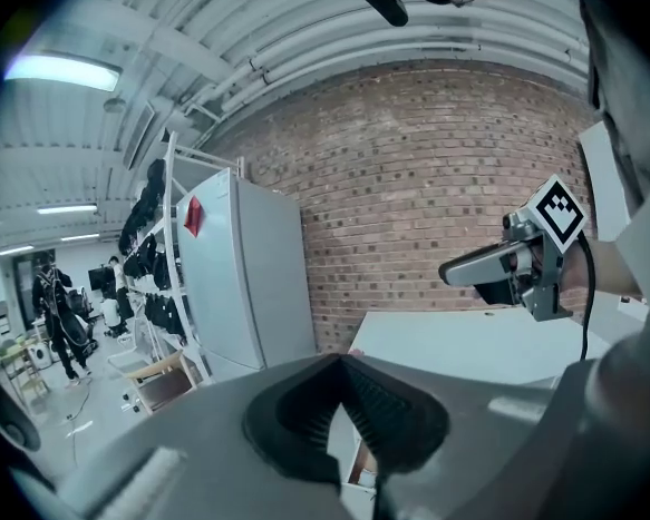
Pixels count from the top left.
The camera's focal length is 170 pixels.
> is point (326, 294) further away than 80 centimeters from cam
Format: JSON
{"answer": true}
